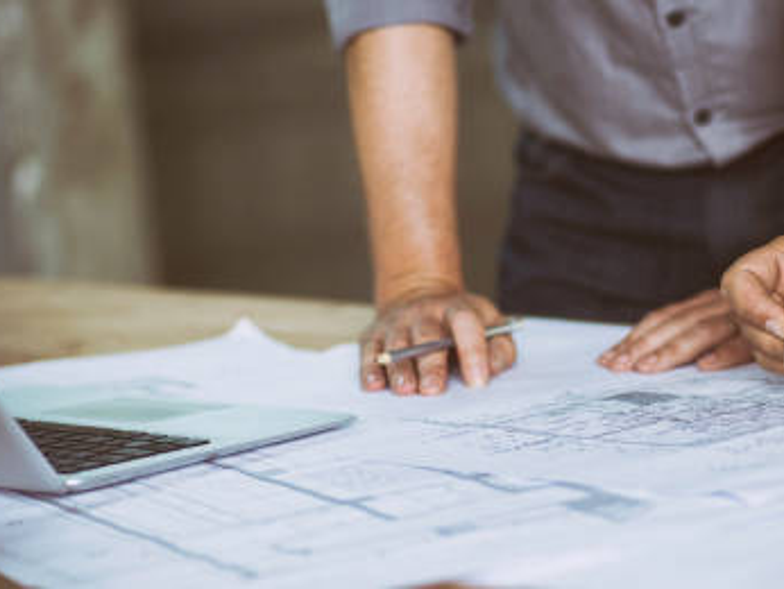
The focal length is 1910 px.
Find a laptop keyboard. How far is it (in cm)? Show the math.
Position in the image: (98, 445)
Endpoints: (30, 440), (207, 442)
Size in the image = sqrt((207 - 30)^2 + (442 - 440)^2) = 177 px
True size ≈ 10.9 cm
Depth = focal length * true size / size in the image = 1910 * 10.9 / 177 = 117.6 cm
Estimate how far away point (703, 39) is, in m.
1.669
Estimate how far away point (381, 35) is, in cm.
165.0
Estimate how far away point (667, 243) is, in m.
1.767
